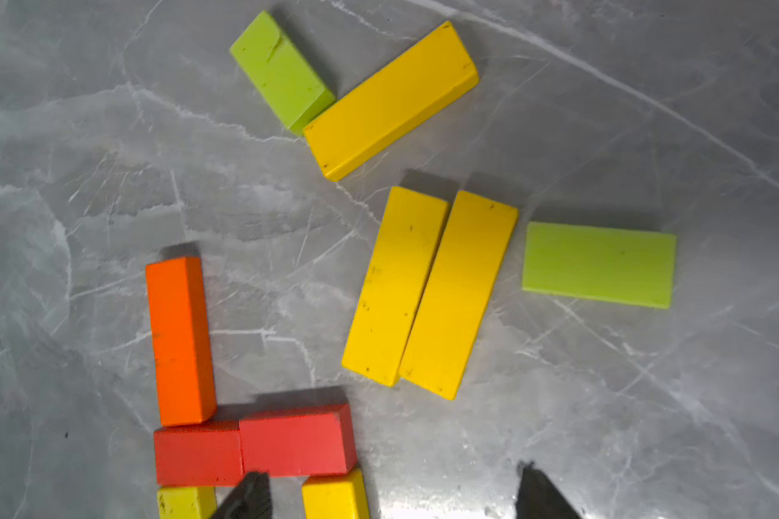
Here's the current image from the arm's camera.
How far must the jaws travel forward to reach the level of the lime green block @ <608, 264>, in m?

0.101 metres.

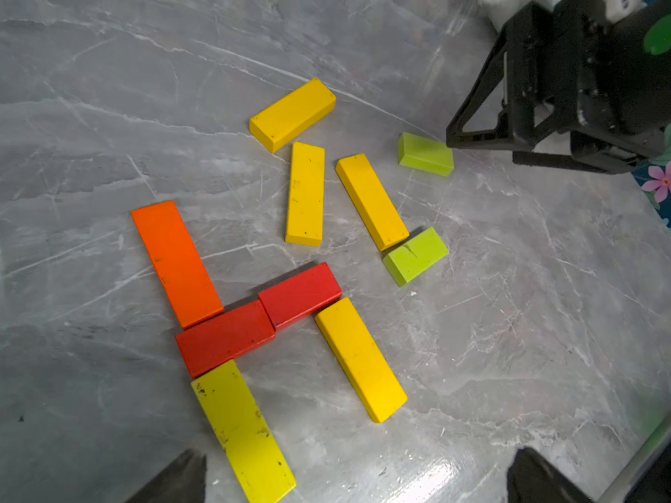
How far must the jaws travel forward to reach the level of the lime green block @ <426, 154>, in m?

0.301 metres.

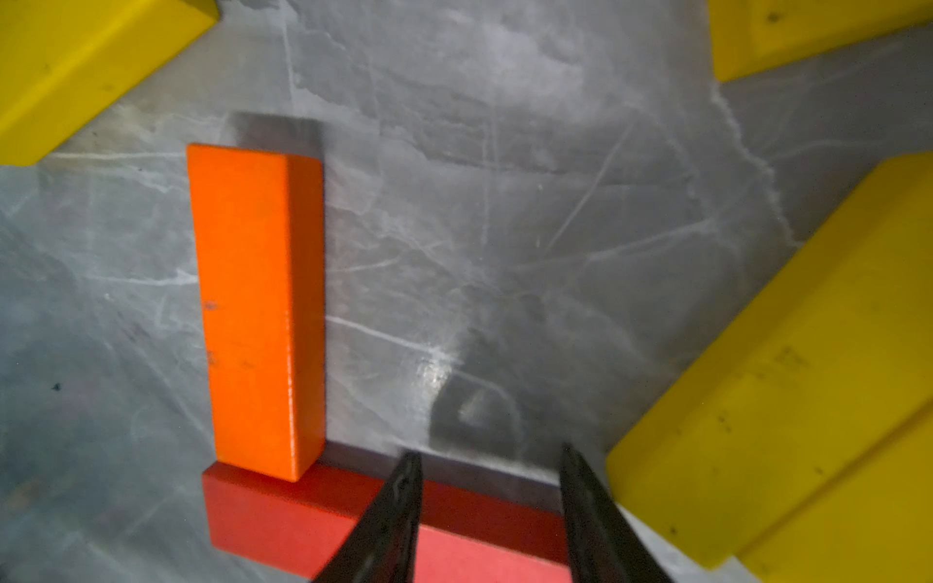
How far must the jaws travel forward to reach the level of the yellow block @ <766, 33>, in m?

0.007 metres.

